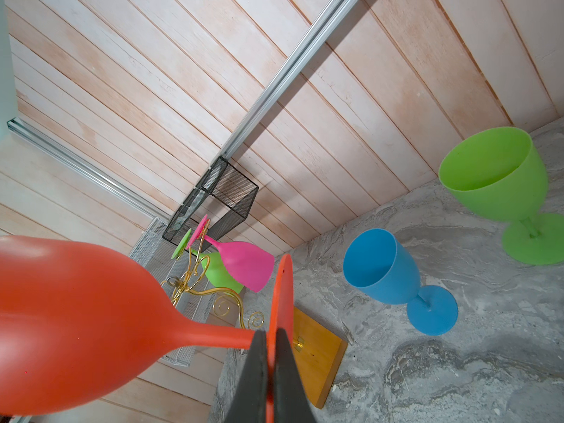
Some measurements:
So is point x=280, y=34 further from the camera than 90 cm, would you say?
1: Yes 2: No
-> 2: No
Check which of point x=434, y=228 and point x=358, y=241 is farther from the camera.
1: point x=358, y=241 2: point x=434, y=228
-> 2: point x=434, y=228
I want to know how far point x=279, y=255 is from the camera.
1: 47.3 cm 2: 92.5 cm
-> 2: 92.5 cm
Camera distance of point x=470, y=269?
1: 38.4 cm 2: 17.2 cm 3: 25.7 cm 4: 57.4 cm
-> 1: 38.4 cm
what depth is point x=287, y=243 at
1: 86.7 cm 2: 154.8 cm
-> 1: 86.7 cm
